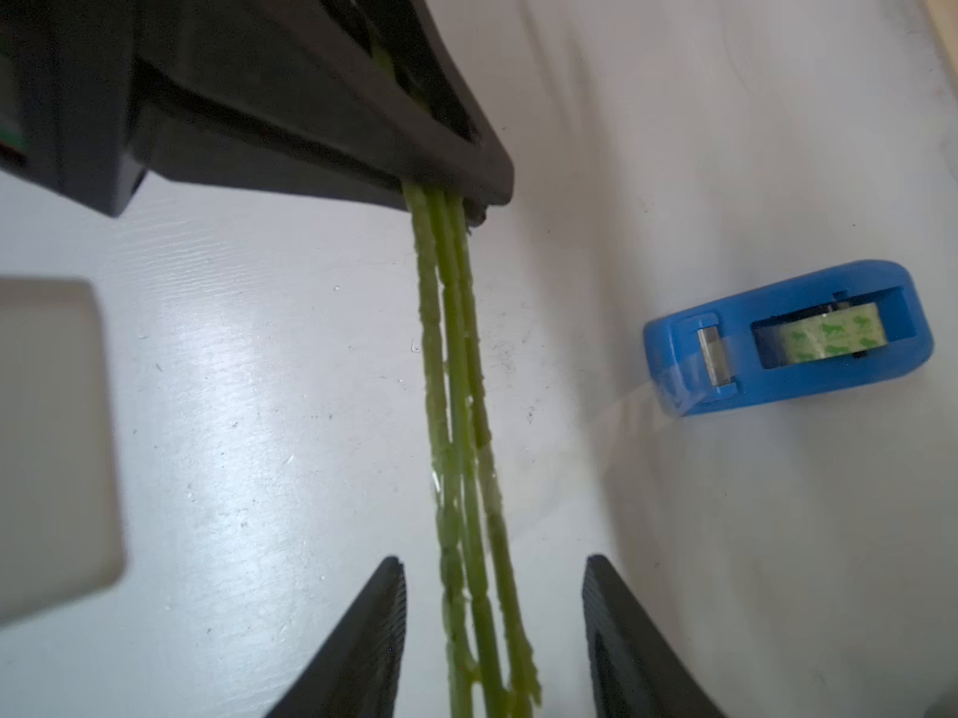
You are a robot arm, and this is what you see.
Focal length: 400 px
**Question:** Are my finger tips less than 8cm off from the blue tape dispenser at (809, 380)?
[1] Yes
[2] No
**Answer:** 2

